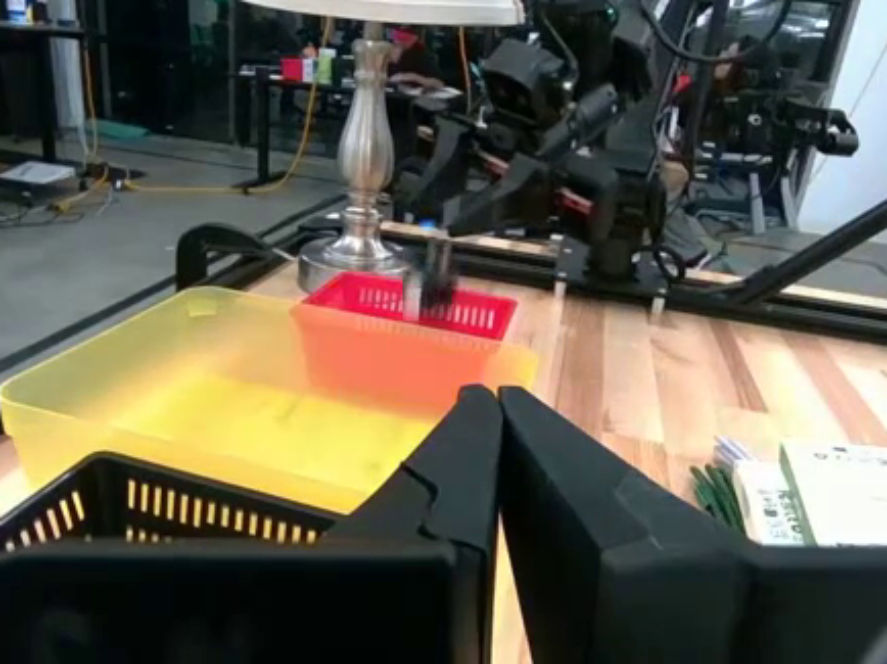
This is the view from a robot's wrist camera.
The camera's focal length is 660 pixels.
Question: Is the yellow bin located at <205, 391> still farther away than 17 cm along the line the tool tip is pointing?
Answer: Yes.

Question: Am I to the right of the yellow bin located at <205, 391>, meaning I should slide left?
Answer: Yes.

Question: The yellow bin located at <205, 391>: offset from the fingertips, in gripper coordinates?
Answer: Left 17.7 cm, down 16.3 cm and forward 32.1 cm.

